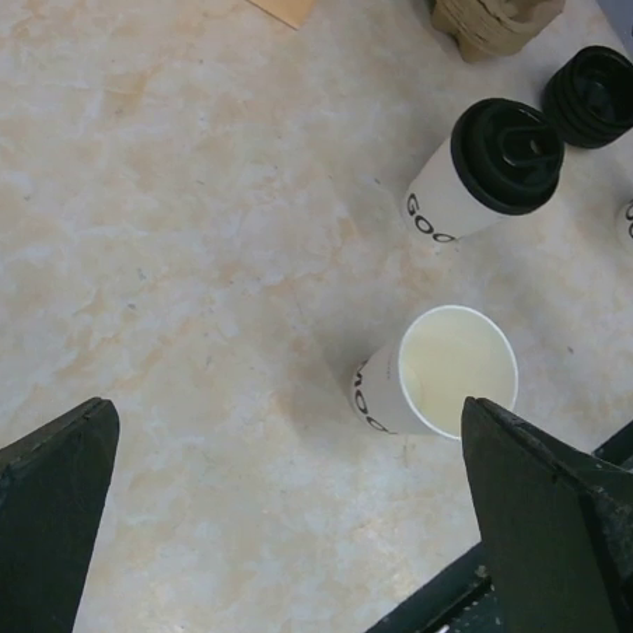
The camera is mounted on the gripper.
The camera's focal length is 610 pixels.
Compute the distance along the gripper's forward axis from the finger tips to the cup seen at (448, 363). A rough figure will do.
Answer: around 19 centimeters
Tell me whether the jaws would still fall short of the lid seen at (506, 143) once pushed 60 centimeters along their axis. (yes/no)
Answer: no
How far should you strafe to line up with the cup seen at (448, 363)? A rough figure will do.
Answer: 12 centimeters to the right
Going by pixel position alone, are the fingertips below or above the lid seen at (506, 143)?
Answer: below
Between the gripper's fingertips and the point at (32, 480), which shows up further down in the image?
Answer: the point at (32, 480)
